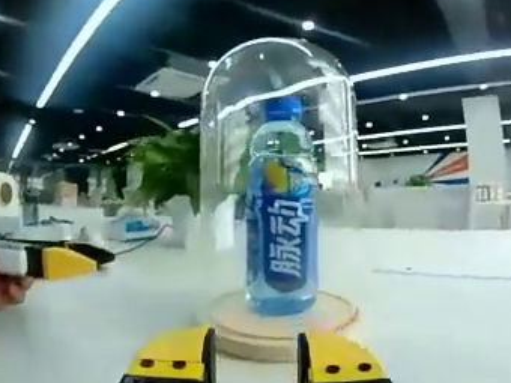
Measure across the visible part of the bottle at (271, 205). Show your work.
Physical span ~ 6.1 cm
Endpoints: (247, 206), (314, 205)
Span in pixels = sqrt((314 - 247)**2 + (206 - 205)**2) = 67 px
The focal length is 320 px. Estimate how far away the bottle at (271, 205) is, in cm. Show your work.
Distance = focal length * physical span / span in pixels = 320 * 6.1 / 67 = 29.1 cm
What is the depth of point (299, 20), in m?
3.089
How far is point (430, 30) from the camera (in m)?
2.968
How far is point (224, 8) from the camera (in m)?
2.943
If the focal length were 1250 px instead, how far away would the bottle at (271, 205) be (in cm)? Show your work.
Distance = focal length * physical span / span in pixels = 1250 * 6.1 / 67 = 113.8 cm
